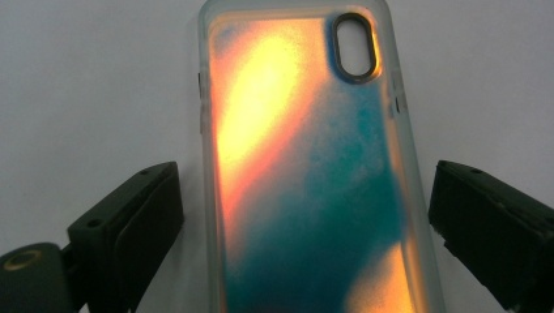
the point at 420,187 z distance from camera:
108 mm.
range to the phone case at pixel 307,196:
104 mm.
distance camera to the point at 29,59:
108 mm.
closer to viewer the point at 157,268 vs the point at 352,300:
The point at 157,268.
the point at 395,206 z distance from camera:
105 mm.
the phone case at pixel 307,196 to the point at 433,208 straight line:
40 mm.
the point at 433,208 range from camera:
85 mm.
